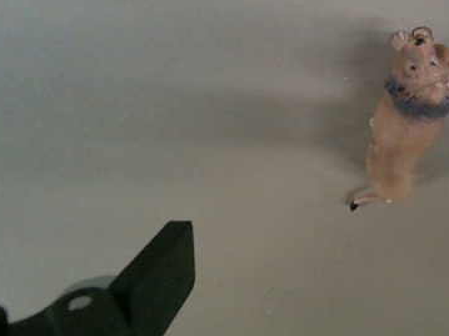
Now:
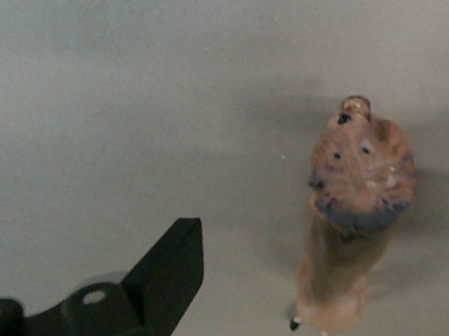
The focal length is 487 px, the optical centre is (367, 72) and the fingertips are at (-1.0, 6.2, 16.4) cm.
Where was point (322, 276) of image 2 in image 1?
[390, 158]
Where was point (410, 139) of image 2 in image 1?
out of view
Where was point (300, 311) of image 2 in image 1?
[371, 186]
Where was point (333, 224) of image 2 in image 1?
[406, 116]
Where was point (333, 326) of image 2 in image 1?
[397, 194]
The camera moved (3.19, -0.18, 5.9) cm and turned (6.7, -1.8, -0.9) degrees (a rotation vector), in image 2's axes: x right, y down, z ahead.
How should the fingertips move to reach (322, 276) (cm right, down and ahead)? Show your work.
Match in image 1: (390, 158)
Lens distortion: small
Without the rotation = (390, 158) rotated by (-6.7, 1.8, 0.9) degrees = (404, 219)
Parallax in x = 404 − 322 = 82 px
Pixels from centre = 404 − 367 = 37 px
Depth = (focal length × move right − pixels from centre × move ahead) ÷ parallax = (487 × 3.19 − 37 × 5.9) ÷ 82 = (1553.53 − 218.3) ÷ 82 = 1335.23 ÷ 82 = 16.3 cm
Right of the camera = (x − centre x) × depth ÷ focal length = (322 − 367) × 16.3 ÷ 487 = -1.5 cm
Down from the camera = (y − centre y) × depth ÷ focal length = (276 − 72) × 16.3 ÷ 487 = 6.8 cm
Offset = (right, down, depth) − fingertips = (-1.5, 6.8, 16.3) − (-1.0, 6.2, 16.4) = (-0.5, 0.6, -0.1) cm
Between the fingers? yes
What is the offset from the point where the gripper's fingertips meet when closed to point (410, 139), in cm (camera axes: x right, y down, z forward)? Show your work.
Match in image 1: out of view, so can't triangulate
Estimated depth ≈ 20.0 cm
Right of the camera = (x − centre x) × depth ÷ focal length = (410 − 367) × 20.0 ÷ 487 = 1.8 cm
Down from the camera = (y − centre y) × depth ÷ focal length = (139 − 72) × 20.0 ÷ 487 = 2.8 cm
Offset = (right, down, depth) − fingertips = (1.8, 2.8, 20.0) − (-1.0, 6.2, 16.4) = (2.8, -3.4, 3.6) cm
Between the fingers? no
